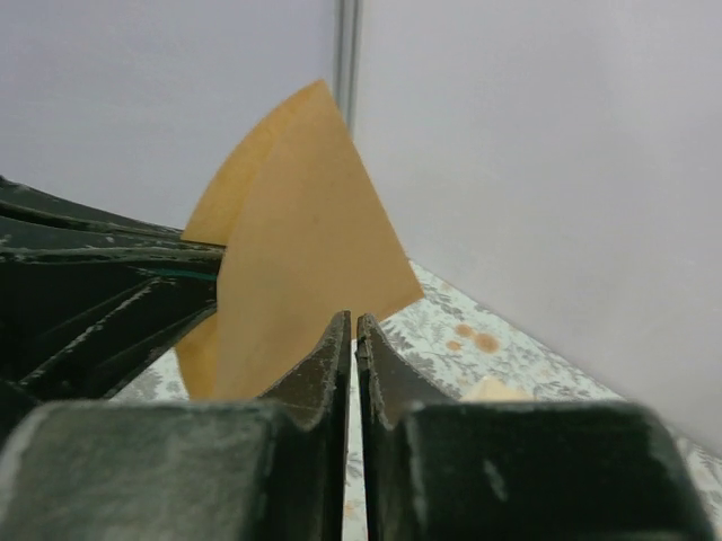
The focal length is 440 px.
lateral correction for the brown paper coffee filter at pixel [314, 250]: left
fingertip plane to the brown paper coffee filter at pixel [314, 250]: 0.9 in
